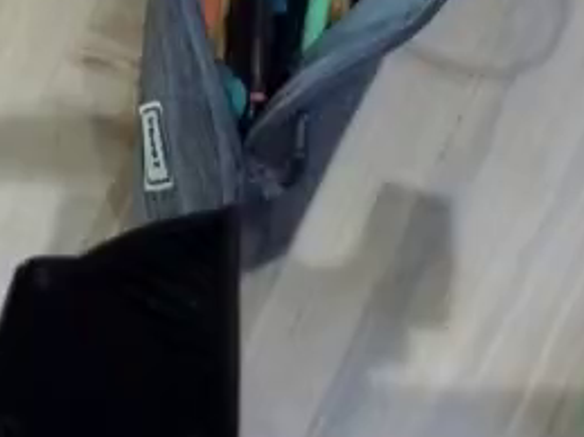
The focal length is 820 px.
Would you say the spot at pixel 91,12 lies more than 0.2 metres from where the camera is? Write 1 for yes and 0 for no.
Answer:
1
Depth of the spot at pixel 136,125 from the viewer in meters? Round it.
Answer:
0.38
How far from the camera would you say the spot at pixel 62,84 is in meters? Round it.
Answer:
0.38
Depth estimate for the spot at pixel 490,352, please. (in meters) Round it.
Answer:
0.42
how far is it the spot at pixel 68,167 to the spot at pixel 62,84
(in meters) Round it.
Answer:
0.04
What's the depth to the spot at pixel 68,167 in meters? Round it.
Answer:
0.38
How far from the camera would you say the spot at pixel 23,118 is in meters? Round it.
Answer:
0.37
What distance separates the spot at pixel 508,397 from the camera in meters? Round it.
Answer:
0.42
